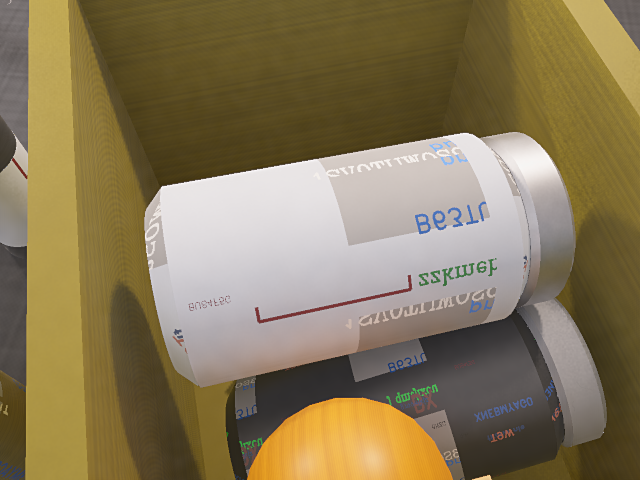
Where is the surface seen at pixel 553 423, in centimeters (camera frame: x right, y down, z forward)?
(7.8, 6.1, 19.9)

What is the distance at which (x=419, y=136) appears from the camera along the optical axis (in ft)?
1.20

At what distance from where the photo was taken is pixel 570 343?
0.20 meters

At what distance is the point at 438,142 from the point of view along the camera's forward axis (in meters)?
0.19

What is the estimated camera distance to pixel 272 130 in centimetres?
32.9

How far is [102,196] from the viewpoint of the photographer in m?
0.21

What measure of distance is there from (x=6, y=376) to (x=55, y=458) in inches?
6.08

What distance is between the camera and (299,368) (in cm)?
22.1

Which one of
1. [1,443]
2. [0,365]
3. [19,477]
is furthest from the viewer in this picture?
[0,365]

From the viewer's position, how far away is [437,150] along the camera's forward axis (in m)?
0.19

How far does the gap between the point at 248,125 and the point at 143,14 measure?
0.09 meters

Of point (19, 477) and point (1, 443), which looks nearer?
point (1, 443)

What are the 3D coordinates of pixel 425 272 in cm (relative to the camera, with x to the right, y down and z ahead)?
(3.1, 0.9, 17.3)

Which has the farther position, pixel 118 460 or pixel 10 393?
pixel 10 393

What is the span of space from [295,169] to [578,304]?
139mm

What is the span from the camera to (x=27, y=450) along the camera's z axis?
0.14 metres

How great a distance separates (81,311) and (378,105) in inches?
8.68

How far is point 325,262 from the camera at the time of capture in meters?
0.17

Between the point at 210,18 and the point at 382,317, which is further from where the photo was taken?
the point at 210,18

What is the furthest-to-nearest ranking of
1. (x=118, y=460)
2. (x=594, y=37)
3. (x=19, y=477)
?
(x=19, y=477), (x=594, y=37), (x=118, y=460)

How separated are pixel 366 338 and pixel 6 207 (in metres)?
0.23

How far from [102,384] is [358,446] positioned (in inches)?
2.77

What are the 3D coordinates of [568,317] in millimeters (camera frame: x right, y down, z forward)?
(87, 27, 209)
